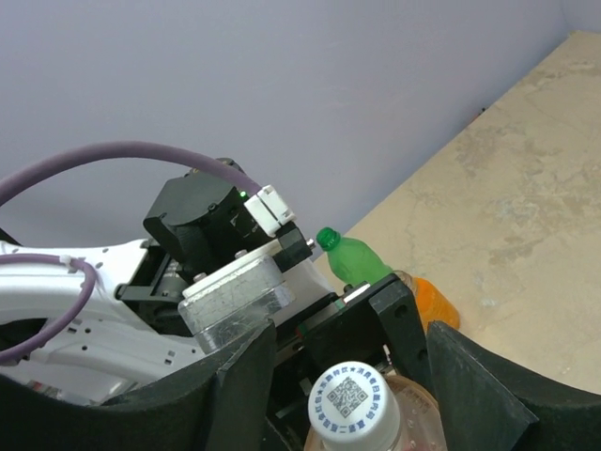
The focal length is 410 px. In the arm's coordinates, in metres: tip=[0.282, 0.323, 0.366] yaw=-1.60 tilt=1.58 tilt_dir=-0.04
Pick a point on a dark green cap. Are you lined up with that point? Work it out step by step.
Dark green cap: pixel (329, 237)
Where the gripper would land if lowered vertically: below the picture
Error right in the picture ≈ -0.163 m
Error up in the picture ≈ 0.316 m
Picture right, in the arm's axes = (cos(yaw), sin(yaw)) = (cos(-1.60), sin(-1.60)) = (-0.029, -1.000)
Picture up, in the arm's axes = (-sin(yaw), cos(yaw)) = (1.000, -0.029)
Move = error right × picture right + error up × picture up = -0.163 × (-0.029, -1.000) + 0.316 × (1.000, -0.029) = (0.321, 0.154) m
New position = tip + move = (0.282, 0.323) + (0.321, 0.154) = (0.603, 0.477) m
Length of the move = √(0.321² + 0.154²) = 0.356 m
Lined up (within 0.02 m)? 0.356 ≥ 0.02, so no
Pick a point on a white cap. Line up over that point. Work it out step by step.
White cap: pixel (354, 411)
Where the gripper would land if lowered vertically: below the picture
Error right in the picture ≈ -0.005 m
Error up in the picture ≈ -0.024 m, ignoring height (the point only appears above the landing spot because of the viewpoint)
Picture right, in the arm's axes = (cos(yaw), sin(yaw)) = (cos(-1.60), sin(-1.60)) = (-0.029, -1.000)
Picture up, in the arm's axes = (-sin(yaw), cos(yaw)) = (1.000, -0.029)
Move = error right × picture right + error up × picture up = -0.005 × (-0.029, -1.000) + (-0.024) × (1.000, -0.029) = (-0.024, 0.006) m
New position = tip + move = (0.282, 0.323) + (-0.024, 0.006) = (0.258, 0.329) m
Length of the move = √((-0.024)² + 0.006²) = 0.025 m
Lined up before the move (within 0.02 m)? 0.025 ≥ 0.02, so no
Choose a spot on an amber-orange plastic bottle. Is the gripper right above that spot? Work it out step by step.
Amber-orange plastic bottle: pixel (437, 310)
Where the gripper would land if lowered vertically: below the picture
Error right in the picture ≈ -0.070 m
Error up in the picture ≈ 0.215 m
Picture right, in the arm's axes = (cos(yaw), sin(yaw)) = (cos(-1.60), sin(-1.60)) = (-0.029, -1.000)
Picture up, in the arm's axes = (-sin(yaw), cos(yaw)) = (1.000, -0.029)
Move = error right × picture right + error up × picture up = -0.070 × (-0.029, -1.000) + 0.215 × (1.000, -0.029) = (0.217, 0.064) m
New position = tip + move = (0.282, 0.323) + (0.217, 0.064) = (0.499, 0.387) m
Length of the move = √(0.217² + 0.064²) = 0.226 m
Lined up (within 0.02 m)? 0.226 ≥ 0.02, so no
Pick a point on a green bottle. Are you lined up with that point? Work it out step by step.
Green bottle: pixel (354, 260)
Where the gripper would land if lowered vertically: below the picture
Error right in the picture ≈ -0.153 m
Error up in the picture ≈ 0.303 m
Picture right, in the arm's axes = (cos(yaw), sin(yaw)) = (cos(-1.60), sin(-1.60)) = (-0.029, -1.000)
Picture up, in the arm's axes = (-sin(yaw), cos(yaw)) = (1.000, -0.029)
Move = error right × picture right + error up × picture up = -0.153 × (-0.029, -1.000) + 0.303 × (1.000, -0.029) = (0.307, 0.144) m
New position = tip + move = (0.282, 0.323) + (0.307, 0.144) = (0.589, 0.467) m
Length of the move = √(0.307² + 0.144²) = 0.339 m
Lined up (within 0.02 m)? 0.339 ≥ 0.02, so no
